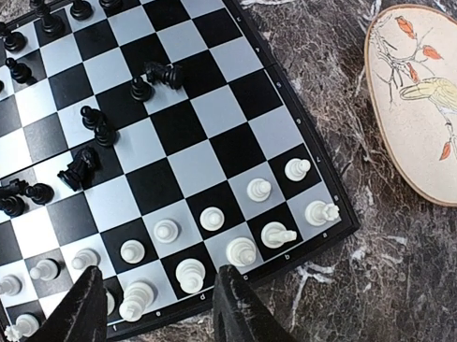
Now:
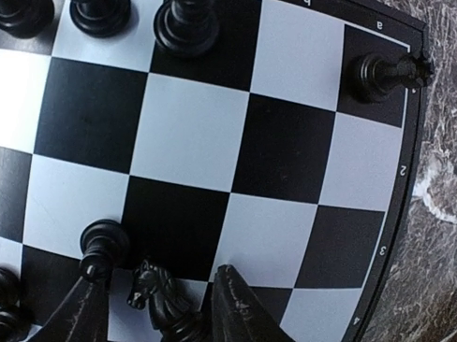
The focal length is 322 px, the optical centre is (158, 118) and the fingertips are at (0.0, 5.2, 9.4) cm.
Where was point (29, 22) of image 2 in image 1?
[57, 29]
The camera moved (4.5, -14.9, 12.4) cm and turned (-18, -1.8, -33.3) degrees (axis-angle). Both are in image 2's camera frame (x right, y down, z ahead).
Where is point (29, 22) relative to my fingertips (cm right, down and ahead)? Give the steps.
In image 1: (57, 29)
Lens distortion: too large to triangulate
Estimated depth ≈ 9.2 cm
Right of the camera ≈ -4.1 cm
Down from the camera ≈ -3.0 cm
From the fingertips = (right, down, depth) - fingertips = (-4.1, -3.0, 9.2) - (0.0, 5.2, 9.4) = (-4.1, -8.2, -0.2) cm
Between the fingers? no
